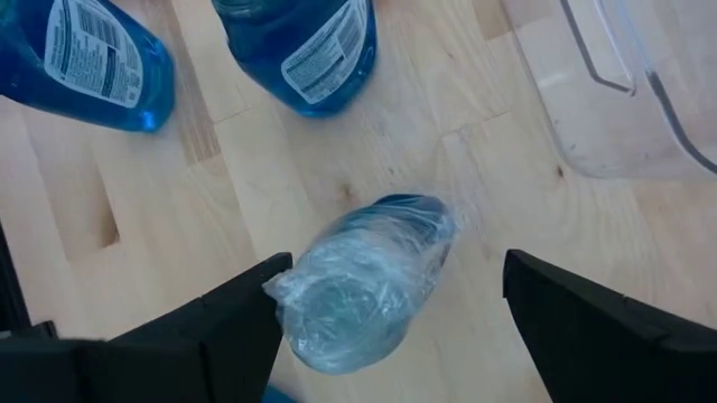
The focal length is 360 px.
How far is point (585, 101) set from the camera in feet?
0.722

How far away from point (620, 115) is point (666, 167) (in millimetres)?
40

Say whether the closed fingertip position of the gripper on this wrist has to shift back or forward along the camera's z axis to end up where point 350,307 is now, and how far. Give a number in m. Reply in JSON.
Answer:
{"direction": "back", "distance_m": 0.038}

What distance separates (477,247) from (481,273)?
1.6 centimetres

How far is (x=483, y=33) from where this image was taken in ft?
0.752

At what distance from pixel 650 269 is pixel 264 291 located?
23.7 centimetres

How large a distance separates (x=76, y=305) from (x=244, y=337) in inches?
10.78

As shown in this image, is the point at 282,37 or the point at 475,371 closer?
the point at 282,37

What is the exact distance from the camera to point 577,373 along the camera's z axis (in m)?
0.075

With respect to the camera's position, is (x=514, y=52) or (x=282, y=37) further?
(x=514, y=52)

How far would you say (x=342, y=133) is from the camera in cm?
24.1

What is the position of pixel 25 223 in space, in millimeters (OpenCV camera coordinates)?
(-253, 13, 272)

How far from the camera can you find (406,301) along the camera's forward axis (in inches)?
2.95

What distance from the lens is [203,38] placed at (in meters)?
0.253

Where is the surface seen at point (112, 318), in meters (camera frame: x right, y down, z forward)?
(-0.182, 0.082, 0.264)

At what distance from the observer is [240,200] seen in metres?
0.250

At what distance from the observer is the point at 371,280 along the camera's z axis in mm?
72

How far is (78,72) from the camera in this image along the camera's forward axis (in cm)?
18.7

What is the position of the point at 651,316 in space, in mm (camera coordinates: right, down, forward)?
(53, 20, 65)

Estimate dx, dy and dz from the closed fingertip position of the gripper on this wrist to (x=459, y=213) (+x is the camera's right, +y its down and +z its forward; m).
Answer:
(0.052, -0.014, 0.123)

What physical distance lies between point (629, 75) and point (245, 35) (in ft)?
0.722

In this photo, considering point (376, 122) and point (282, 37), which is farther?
point (376, 122)

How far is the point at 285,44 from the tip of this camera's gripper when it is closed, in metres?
0.099

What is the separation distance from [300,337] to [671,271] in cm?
24.2

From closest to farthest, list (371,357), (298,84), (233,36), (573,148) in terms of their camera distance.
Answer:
(371,357) < (233,36) < (298,84) < (573,148)

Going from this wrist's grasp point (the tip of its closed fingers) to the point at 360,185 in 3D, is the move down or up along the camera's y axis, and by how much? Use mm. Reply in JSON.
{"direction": "up", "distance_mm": 32}

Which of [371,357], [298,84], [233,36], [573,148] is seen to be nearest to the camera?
[371,357]
